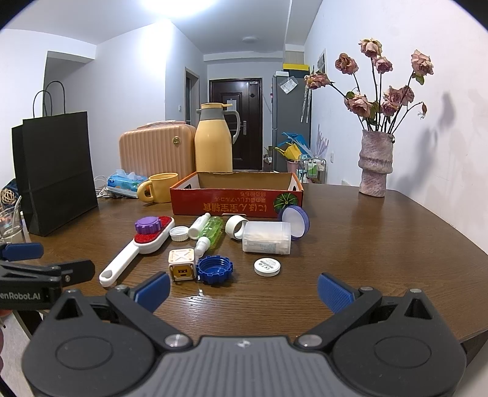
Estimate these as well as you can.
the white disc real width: 4.1cm.
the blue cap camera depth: 34.2cm.
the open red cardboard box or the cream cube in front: The cream cube.
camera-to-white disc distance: 34.5cm.
